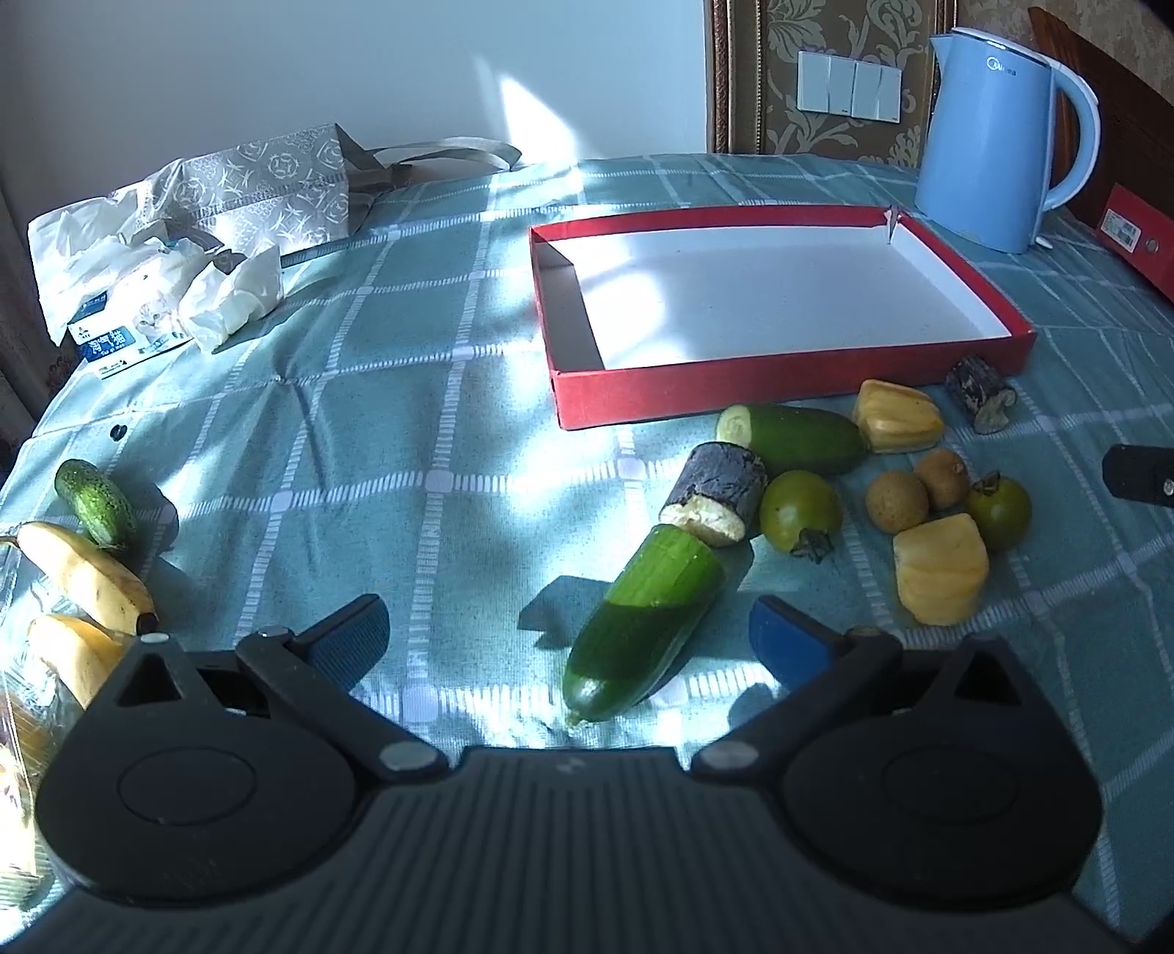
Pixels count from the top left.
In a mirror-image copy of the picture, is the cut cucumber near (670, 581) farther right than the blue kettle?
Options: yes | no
yes
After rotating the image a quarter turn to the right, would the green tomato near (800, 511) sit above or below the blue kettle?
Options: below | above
above
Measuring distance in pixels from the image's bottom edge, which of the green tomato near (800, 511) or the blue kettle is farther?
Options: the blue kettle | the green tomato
the blue kettle
